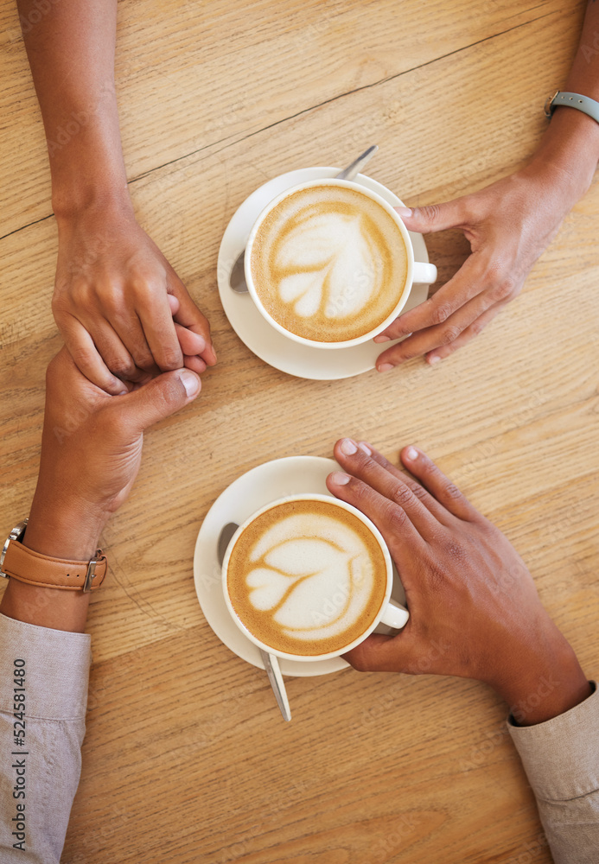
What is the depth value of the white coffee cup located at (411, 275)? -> 17.9 inches
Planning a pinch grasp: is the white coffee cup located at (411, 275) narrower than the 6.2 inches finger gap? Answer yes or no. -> yes
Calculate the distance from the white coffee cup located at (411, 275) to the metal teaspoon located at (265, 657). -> 10.9 inches
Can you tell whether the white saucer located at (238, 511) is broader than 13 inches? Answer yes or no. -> no
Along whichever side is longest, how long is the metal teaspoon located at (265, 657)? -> 5.4 inches
